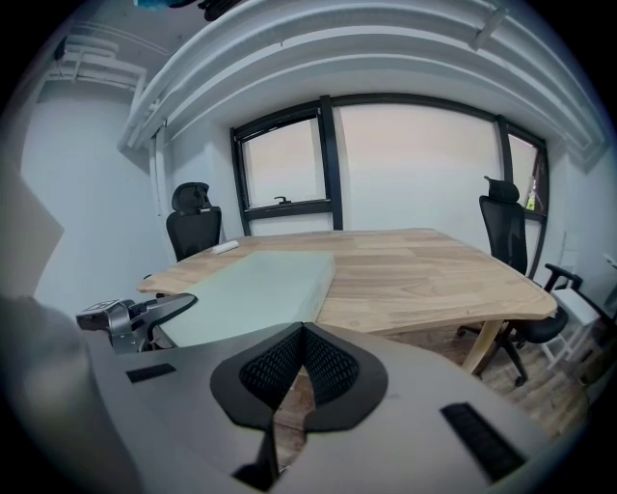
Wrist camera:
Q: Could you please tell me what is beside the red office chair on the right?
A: The office chair on the right is actually black, and there is a small white piece of furniture beside it.
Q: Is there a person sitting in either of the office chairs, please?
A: No, the chairs are empty.
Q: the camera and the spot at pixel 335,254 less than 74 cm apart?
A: yes
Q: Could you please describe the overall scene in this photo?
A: This is a wide, fisheye view of a room with pale walls, dark-framed windows and pipes running along the ceiling. A wooden table stands in the middle with a pale green, flat-topped object at its near side, and black office chairs are placed around it. Part of a grey gripper with black jaws fills the foreground.
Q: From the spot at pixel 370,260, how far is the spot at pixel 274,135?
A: 129.8 cm
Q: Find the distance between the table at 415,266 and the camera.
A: 34.0 cm
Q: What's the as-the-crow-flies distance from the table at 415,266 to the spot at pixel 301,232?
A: 101.3 cm
